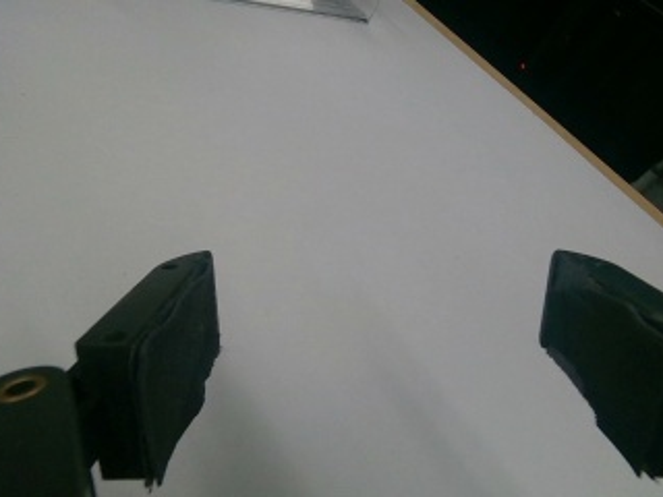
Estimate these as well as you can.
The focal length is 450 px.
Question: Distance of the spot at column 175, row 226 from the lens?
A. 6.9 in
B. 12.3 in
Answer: A

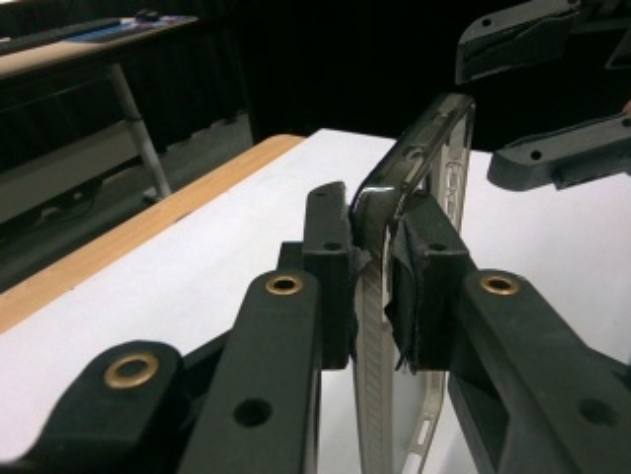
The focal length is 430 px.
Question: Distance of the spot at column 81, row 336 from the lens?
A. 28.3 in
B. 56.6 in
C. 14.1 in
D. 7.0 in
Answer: C

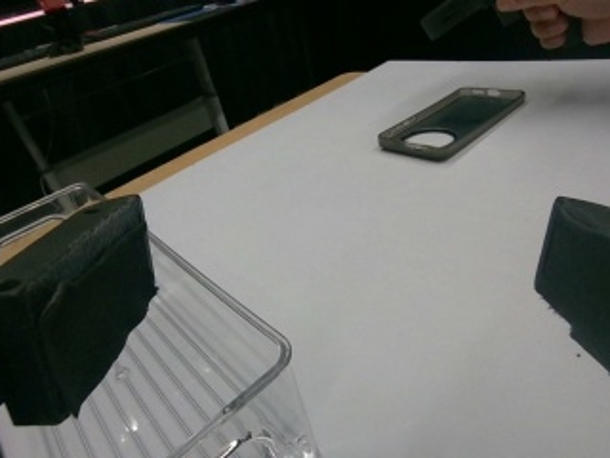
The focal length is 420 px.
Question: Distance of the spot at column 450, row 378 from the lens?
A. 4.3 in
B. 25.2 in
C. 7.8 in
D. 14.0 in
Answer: C

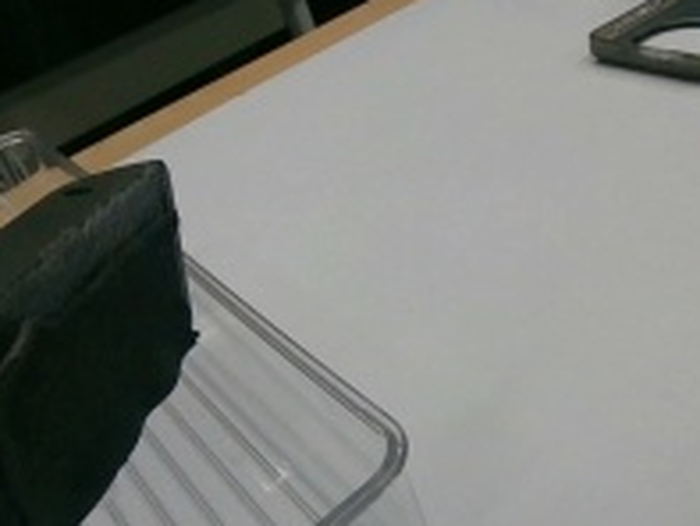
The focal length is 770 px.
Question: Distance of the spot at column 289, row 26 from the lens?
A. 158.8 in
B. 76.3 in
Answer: B

